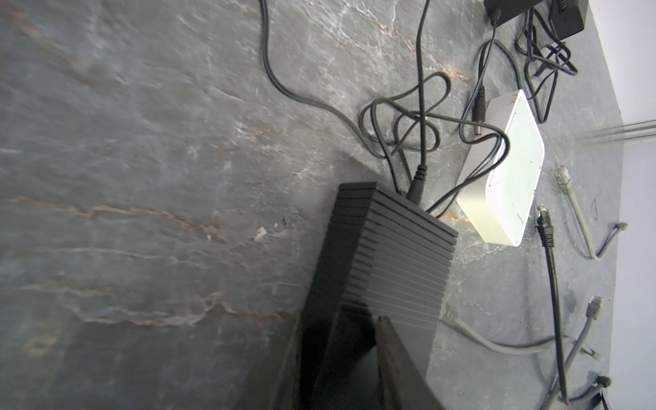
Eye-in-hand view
Operator: Moving the white box located at x=495, y=201 horizontally to reach the black ribbed box located at x=386, y=257: right or left?
Robot: left
Operator: i'm wondering: would 0.04 m forward leave the fingertips short of the white box located at x=495, y=201? Write 1 for yes and 0 for no.
Robot: 1
Operator: Taking the black ribbed box located at x=386, y=257 as the reference, is the white box located at x=495, y=201 closer or farther from the camera's point of view?
Robot: farther
